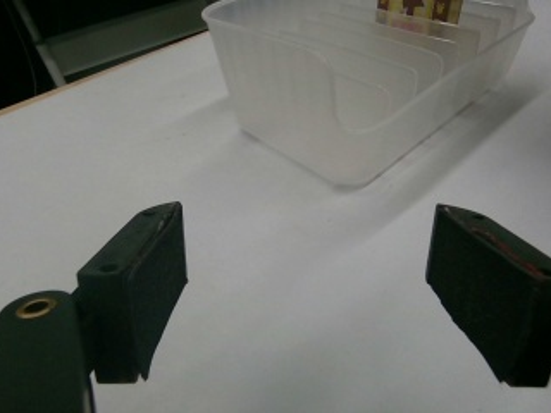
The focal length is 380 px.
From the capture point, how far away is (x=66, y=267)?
0.734ft

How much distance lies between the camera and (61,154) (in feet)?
1.025

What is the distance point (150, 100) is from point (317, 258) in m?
0.250

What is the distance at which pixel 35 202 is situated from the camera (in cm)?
27.1

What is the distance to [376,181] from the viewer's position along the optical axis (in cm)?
25.1

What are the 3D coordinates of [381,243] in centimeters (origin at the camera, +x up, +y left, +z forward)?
(-2.1, -6.0, 21.4)

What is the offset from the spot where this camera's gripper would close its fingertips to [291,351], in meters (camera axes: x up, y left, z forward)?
(-0.060, 0.001, 0.061)

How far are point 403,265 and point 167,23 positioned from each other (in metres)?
1.863

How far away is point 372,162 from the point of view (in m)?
0.231

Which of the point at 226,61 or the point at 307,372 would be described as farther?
the point at 226,61

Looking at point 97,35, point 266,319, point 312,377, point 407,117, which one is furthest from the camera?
point 97,35

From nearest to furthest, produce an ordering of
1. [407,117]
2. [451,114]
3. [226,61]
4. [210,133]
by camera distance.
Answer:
[407,117] < [226,61] < [451,114] < [210,133]

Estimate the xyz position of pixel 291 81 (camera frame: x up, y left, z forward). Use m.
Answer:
(0.071, -0.009, 0.213)

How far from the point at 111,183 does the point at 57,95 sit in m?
0.189

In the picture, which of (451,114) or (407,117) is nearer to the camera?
(407,117)

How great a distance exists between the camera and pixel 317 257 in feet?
0.692

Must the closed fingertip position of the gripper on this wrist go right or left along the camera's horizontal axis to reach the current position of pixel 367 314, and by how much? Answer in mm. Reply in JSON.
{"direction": "right", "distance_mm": 37}

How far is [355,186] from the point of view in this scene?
0.249 meters

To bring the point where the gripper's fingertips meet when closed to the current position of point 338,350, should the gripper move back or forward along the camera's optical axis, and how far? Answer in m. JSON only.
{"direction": "forward", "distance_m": 0.059}

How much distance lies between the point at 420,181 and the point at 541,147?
0.311 feet

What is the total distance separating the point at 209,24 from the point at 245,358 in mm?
203

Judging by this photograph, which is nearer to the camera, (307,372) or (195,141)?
(307,372)

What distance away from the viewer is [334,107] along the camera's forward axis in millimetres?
198

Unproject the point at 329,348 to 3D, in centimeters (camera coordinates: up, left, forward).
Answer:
(-6.6, -2.5, 17.3)

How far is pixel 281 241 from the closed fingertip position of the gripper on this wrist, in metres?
0.109

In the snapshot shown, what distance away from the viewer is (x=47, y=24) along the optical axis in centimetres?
143.7

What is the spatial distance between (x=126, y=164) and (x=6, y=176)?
0.101 meters
